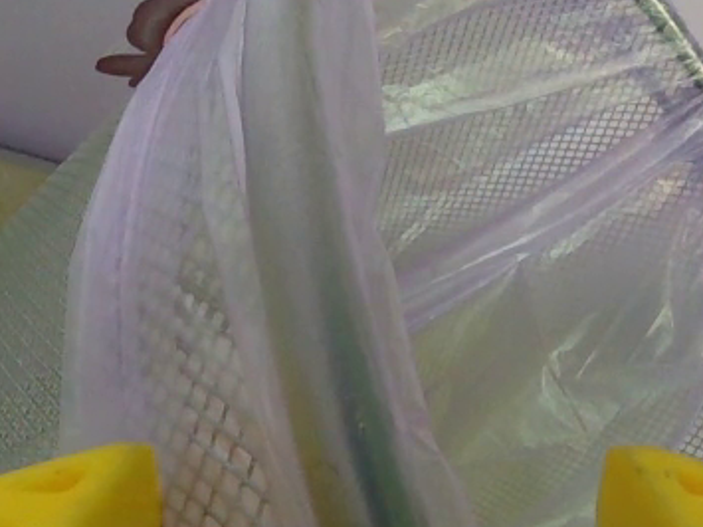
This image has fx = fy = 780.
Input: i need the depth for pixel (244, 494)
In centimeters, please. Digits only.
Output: 9.4
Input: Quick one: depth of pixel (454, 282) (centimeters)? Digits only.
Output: 28.1
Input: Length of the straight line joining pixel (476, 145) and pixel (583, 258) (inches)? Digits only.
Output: 2.3
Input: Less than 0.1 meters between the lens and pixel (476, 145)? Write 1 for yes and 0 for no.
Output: 0
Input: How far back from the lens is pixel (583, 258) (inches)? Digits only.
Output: 10.9
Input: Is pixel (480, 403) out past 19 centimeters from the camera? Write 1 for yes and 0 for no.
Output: 1
